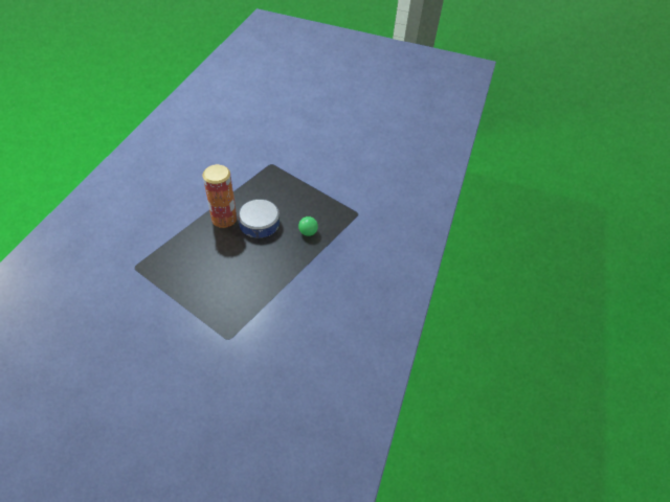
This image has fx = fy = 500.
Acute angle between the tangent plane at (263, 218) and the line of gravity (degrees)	90°
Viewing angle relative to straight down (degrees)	39°
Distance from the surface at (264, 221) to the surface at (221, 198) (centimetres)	9.9 cm
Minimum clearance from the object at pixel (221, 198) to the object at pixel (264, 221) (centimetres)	0.7 cm
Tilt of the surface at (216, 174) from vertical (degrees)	90°
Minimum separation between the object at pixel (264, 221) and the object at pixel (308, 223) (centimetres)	4.3 cm
